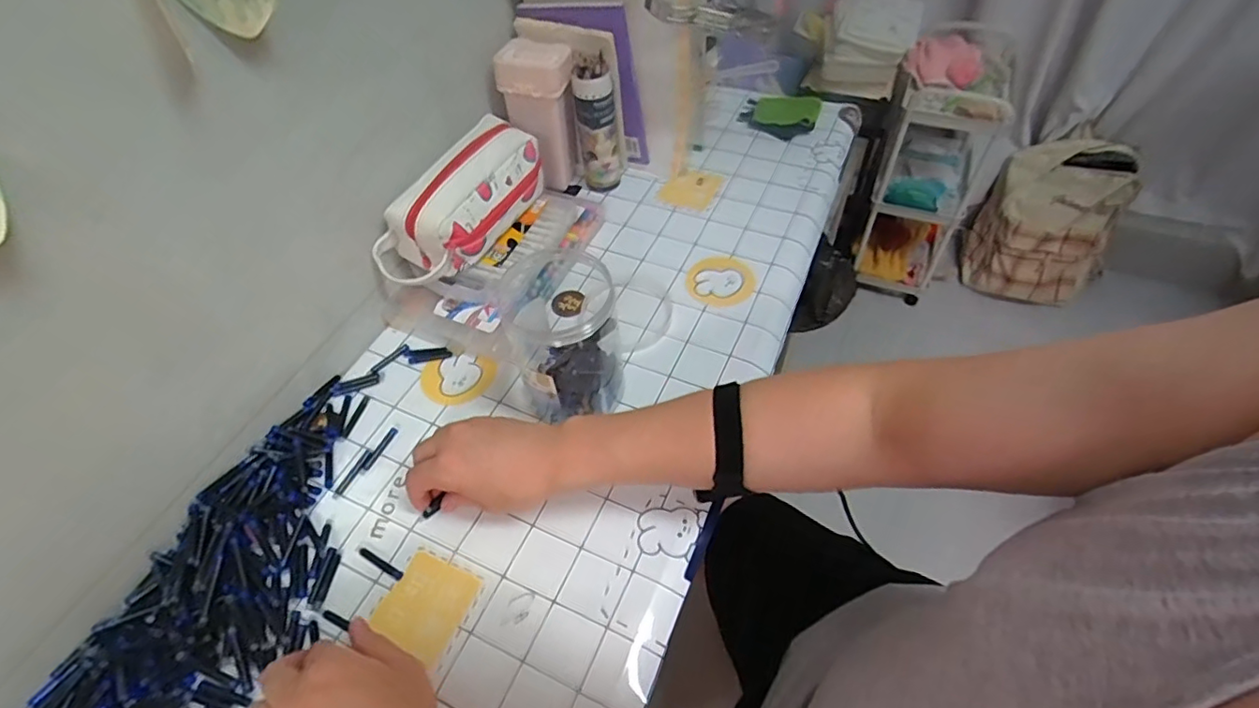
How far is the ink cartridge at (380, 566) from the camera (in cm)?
49.3
